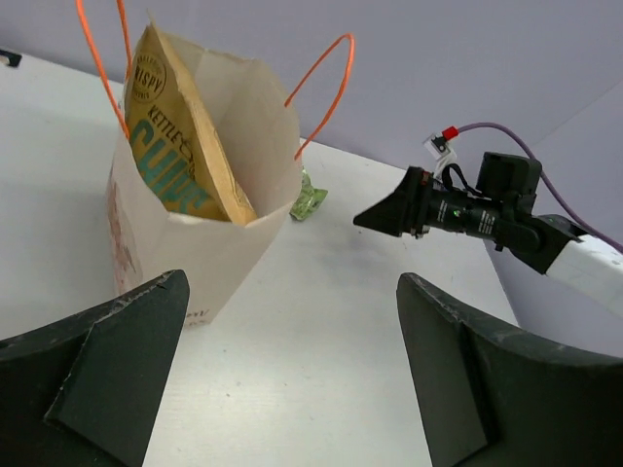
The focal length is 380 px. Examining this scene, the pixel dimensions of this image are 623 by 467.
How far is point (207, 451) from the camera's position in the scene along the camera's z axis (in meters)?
0.432

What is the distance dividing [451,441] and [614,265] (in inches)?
17.17

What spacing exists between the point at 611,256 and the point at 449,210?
0.189 m

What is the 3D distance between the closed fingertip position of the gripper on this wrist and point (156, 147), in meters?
0.259

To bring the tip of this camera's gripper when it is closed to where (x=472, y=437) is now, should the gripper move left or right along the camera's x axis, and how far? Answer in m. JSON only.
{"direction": "right", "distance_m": 0.042}

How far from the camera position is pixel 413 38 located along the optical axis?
651 millimetres

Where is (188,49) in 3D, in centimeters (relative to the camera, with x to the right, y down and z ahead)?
(-11.2, -18.1, 36.5)

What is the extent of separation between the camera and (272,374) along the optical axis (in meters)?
0.515

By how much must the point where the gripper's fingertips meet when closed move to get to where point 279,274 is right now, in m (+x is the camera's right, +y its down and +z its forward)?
(-0.033, 0.042, 0.454)

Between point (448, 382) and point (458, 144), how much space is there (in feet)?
2.953

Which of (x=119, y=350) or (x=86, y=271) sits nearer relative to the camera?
(x=119, y=350)

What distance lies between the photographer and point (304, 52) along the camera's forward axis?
0.652 m

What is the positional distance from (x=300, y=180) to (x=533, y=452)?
0.295 metres

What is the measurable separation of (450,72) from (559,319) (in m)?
0.569

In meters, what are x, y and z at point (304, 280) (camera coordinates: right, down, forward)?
(0.000, 0.070, 0.621)

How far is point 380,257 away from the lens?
0.733 m

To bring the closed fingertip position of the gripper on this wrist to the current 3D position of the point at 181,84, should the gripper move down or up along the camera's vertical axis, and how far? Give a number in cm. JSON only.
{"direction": "up", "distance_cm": 14.6}

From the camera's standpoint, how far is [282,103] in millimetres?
391

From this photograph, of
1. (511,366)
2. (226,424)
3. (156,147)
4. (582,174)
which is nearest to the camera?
(511,366)

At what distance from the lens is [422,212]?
54.0 cm

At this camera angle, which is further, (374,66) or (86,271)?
(374,66)

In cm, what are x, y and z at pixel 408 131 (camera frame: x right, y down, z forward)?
(23.0, -23.3, 84.3)

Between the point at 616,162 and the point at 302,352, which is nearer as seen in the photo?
the point at 302,352

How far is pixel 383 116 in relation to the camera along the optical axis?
2.609 ft

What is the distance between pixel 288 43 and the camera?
63.4 cm

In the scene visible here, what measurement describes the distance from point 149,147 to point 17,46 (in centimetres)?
43.6

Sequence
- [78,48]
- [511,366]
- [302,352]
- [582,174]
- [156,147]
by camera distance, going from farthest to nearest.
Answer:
[582,174] > [78,48] > [302,352] > [156,147] > [511,366]
